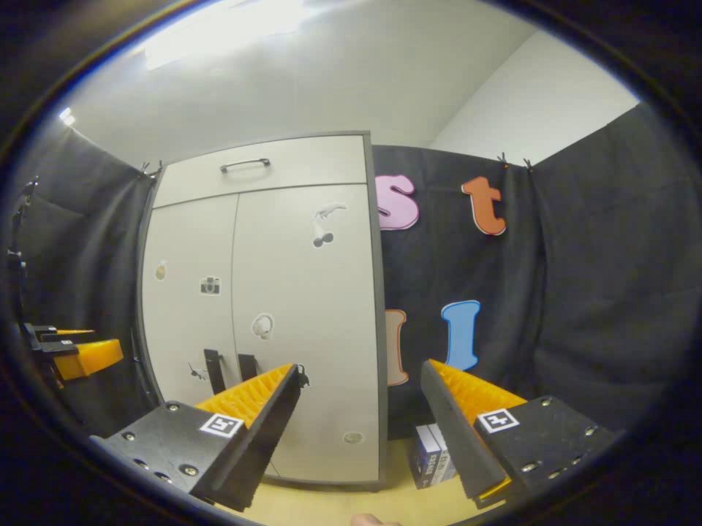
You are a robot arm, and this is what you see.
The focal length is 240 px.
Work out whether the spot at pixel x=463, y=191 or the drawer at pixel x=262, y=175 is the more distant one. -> spot at pixel x=463, y=191
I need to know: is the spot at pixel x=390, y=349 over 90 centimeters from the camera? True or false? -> False
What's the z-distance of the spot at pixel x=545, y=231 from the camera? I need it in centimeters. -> 69.3
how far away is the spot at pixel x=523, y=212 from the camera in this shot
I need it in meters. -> 0.732
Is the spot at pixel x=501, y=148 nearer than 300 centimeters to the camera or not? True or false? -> True
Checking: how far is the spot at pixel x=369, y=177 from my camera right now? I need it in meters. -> 0.411
